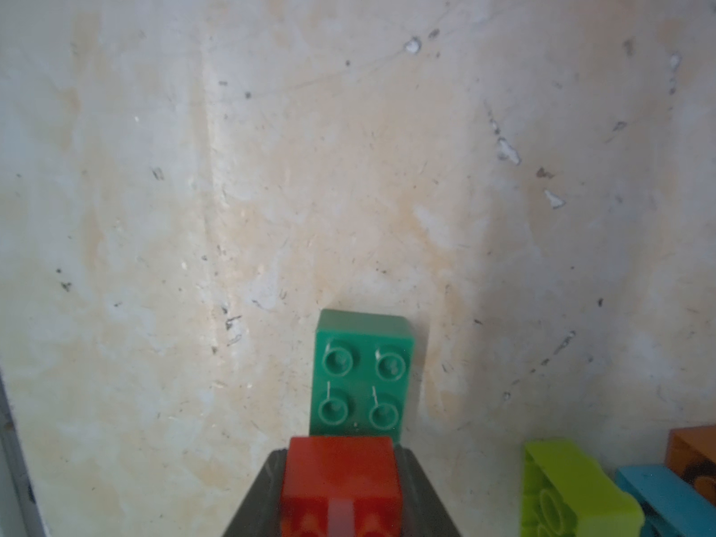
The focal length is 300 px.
[request] does the spot at pixel (203, 496) sit further than 19 cm away from the lens
[reply] no
[request] Compute the depth of the dark green brick at pixel (362, 372) in camera coordinates. Tell me briefly.
[reply] The camera is separated from the dark green brick at pixel (362, 372) by 9.4 cm.
[request] Depth estimate for the red brick at pixel (341, 493), please. Tell me briefly.
[reply] The red brick at pixel (341, 493) appears at a camera distance of 7.3 cm.
[request] I want to know how far the spot at pixel (387, 394) is from the camera. Tell me briefly.
[reply] Seen from the camera, the spot at pixel (387, 394) lies at a depth of 9.5 cm.
[request] how far away is the spot at pixel (268, 292) from the camera in this shot
Tell me briefly.
[reply] From the lens, the spot at pixel (268, 292) is about 11.1 cm away.
